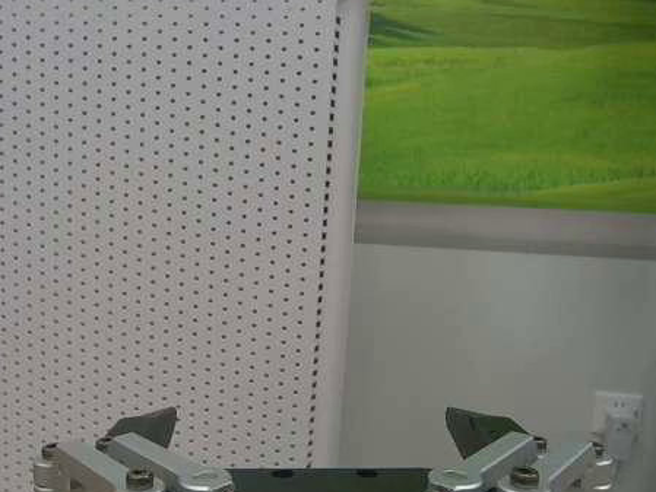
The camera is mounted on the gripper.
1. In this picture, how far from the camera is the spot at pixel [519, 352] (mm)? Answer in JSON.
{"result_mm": 1137}
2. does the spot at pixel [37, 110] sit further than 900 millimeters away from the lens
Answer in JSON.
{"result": false}
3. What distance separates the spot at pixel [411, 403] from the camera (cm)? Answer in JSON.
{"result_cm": 116.3}
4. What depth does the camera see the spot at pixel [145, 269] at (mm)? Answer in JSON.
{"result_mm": 638}
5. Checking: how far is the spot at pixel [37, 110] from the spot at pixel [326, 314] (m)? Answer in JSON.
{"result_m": 0.397}
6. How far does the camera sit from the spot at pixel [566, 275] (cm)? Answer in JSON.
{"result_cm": 111.9}
